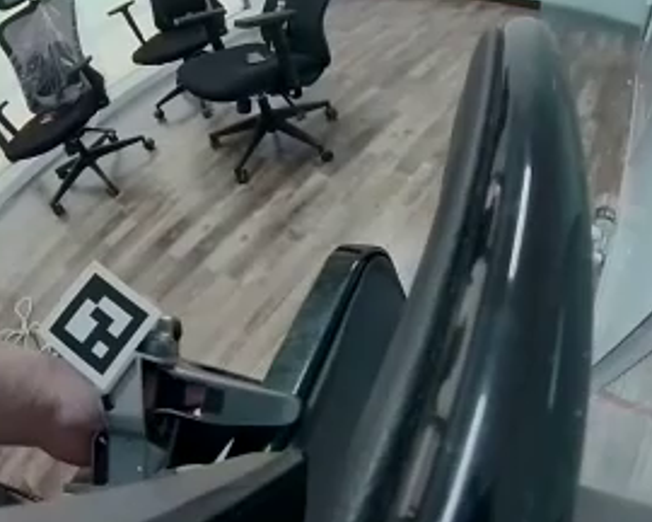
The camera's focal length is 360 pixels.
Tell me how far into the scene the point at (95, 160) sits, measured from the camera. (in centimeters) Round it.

207 centimeters

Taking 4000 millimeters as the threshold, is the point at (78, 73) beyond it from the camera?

no

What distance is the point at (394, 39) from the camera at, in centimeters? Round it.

261 centimeters

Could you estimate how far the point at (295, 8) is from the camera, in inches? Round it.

60 inches

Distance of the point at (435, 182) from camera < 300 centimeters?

yes

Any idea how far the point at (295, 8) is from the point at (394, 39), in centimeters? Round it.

139 centimeters

